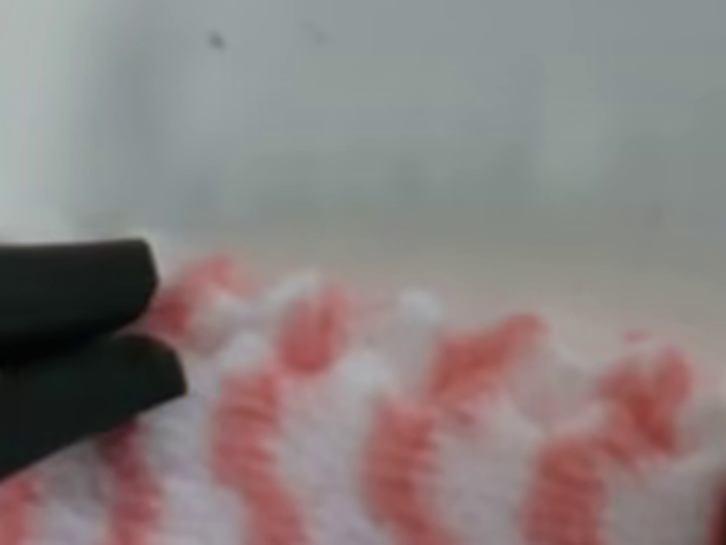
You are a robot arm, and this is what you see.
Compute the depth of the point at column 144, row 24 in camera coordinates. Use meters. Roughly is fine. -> 0.14
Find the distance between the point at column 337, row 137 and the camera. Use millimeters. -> 139
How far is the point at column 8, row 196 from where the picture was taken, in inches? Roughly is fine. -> 6
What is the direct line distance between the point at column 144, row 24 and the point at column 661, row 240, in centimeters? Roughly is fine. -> 6
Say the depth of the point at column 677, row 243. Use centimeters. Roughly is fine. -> 13
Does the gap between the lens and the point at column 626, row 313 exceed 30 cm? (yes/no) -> No
